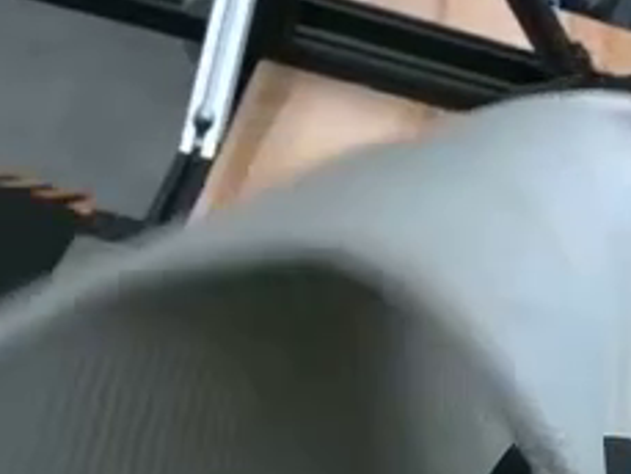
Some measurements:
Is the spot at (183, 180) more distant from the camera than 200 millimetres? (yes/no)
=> yes
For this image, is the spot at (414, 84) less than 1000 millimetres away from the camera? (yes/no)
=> yes
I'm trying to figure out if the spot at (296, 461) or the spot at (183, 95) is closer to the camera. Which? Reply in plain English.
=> Of the two, the spot at (296, 461) and the spot at (183, 95), the one nearest the camera is the spot at (296, 461).
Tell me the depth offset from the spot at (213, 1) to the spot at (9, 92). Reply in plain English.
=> From the camera, the spot at (9, 92) is more distant than the spot at (213, 1) by 1273 millimetres.
